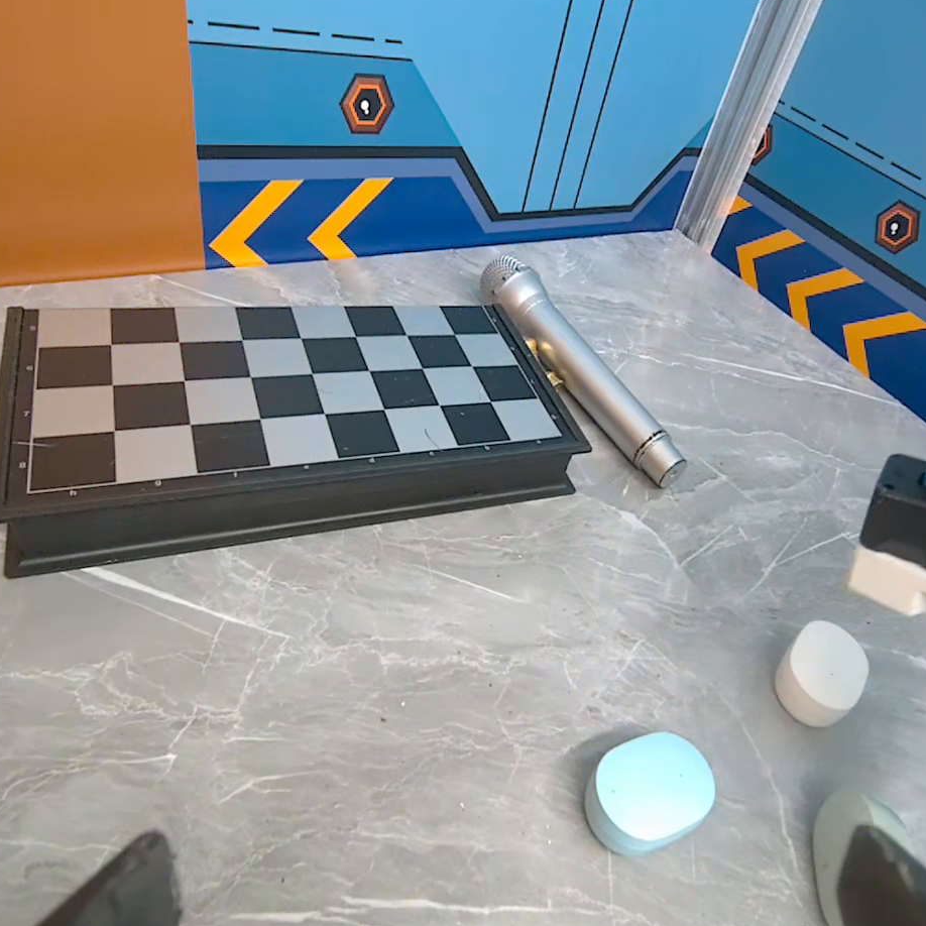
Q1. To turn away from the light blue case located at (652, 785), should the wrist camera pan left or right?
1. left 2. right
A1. 1

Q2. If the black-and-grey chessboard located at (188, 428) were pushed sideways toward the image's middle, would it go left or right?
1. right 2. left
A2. 1

